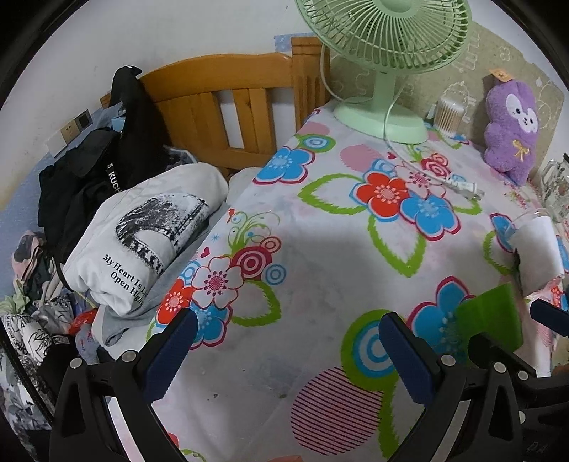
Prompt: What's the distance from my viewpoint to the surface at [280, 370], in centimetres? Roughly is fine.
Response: It's roughly 12 cm from the lens.

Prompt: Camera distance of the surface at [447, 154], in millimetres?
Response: I'd say 259 mm.

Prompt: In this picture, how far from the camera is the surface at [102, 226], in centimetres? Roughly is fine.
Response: Depth: 30 cm.

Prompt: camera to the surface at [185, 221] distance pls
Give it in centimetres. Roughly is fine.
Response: Somewhere near 34 cm.

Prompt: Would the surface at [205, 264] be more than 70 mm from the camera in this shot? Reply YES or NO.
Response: YES

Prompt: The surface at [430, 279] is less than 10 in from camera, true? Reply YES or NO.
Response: YES

